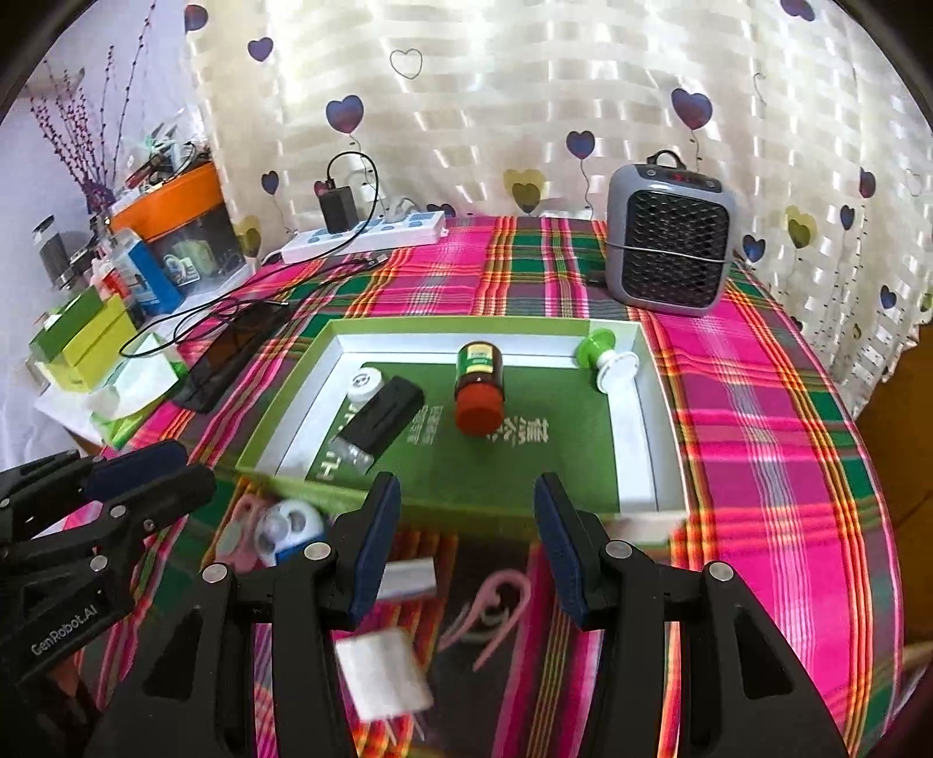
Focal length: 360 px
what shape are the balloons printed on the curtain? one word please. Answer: heart
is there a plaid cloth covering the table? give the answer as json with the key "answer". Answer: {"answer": "yes"}
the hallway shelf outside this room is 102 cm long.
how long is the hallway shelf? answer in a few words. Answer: 102 cm long
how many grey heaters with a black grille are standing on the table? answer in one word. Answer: one
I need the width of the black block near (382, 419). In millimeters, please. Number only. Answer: 28
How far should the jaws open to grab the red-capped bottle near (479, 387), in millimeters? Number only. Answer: 28
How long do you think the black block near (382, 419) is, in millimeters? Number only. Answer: 67
